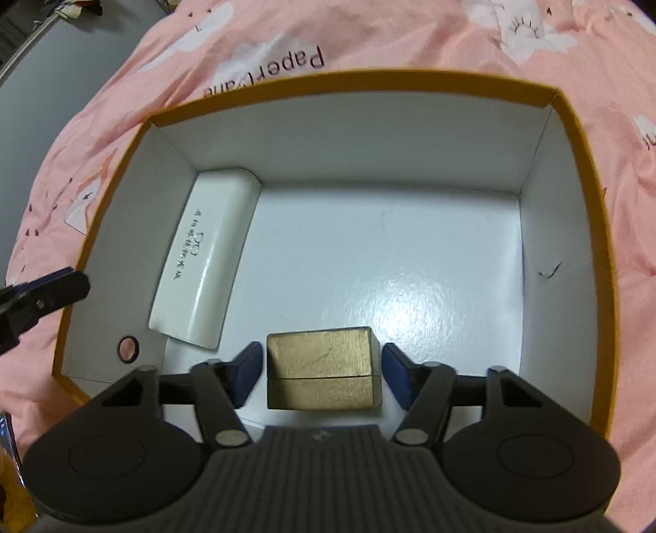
Tell me the distance from the camera to the point at (428, 249). Answer in a sentence. -> The picture puts the point at (428, 249) at a depth of 21.8 centimetres.
depth from camera for the point at (383, 81)
Answer in a sentence. -> The point at (383, 81) has a depth from the camera of 14.5 centimetres.
As seen in the photo, which lies farther from the camera: the point at (101, 231) or the point at (578, 220)? Answer in a sentence. -> In this photo, of the point at (101, 231) and the point at (578, 220), the more distant one is the point at (101, 231).
Estimate depth: the point at (553, 176). Answer in a sentence. -> The picture puts the point at (553, 176) at a depth of 13.6 centimetres.
